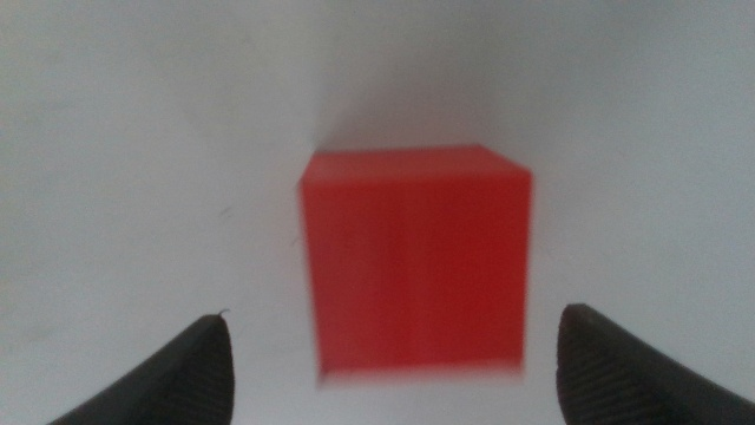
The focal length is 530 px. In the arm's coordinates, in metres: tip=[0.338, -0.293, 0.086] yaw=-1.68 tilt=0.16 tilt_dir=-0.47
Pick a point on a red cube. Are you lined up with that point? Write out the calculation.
Red cube: pixel (412, 266)
Spot straight below the gripper: (391, 304)
Offset right in the image ≈ 0.005 m
Offset up in the image ≈ 0.010 m
Image right, in the arm's axes = (cos(yaw), sin(yaw)) = (cos(-1.68), sin(-1.68)) = (-0.109, -0.994)
Image up, in the arm's axes = (-sin(yaw), cos(yaw)) = (0.994, -0.109)
Move = offset right × image right + offset up × image up = 0.005 × (-0.109, -0.994) + 0.010 × (0.994, -0.109) = (0.009, -0.006) m
Target = tip + move = (0.338, -0.293) + (0.009, -0.006) = (0.347, -0.299) m
Distance to move = √(0.009² + (-0.006)²) = 0.011 m
Lined up (within 0.02 m)? 0.011 < 0.02, so yes
